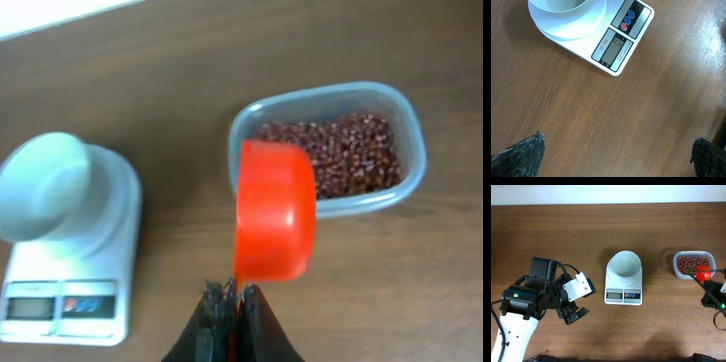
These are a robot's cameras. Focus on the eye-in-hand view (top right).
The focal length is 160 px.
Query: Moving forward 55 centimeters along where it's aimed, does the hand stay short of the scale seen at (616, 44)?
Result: no
